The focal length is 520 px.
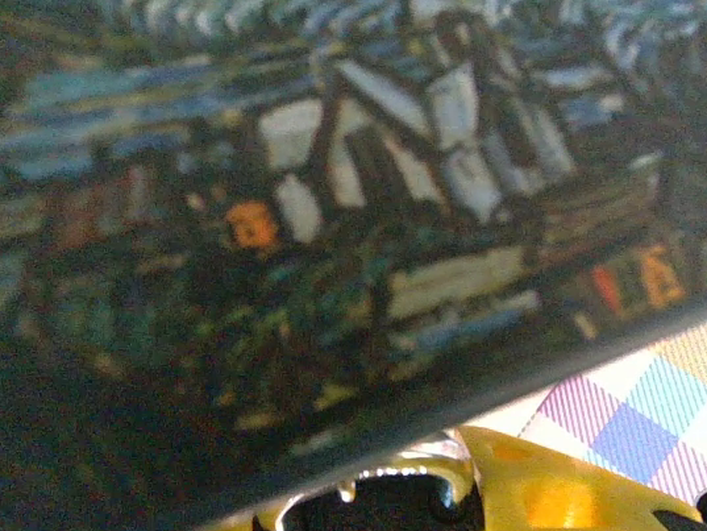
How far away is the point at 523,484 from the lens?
0.070 metres

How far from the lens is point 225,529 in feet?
0.197

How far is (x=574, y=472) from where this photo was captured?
0.233ft

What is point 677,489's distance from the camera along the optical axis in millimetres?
698

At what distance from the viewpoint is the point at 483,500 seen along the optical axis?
0.218 ft

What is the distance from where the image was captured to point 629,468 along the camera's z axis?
2.407ft

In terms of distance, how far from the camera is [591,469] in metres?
0.072

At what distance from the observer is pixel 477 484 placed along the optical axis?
7.0cm

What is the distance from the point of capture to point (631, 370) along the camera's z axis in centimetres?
79.0
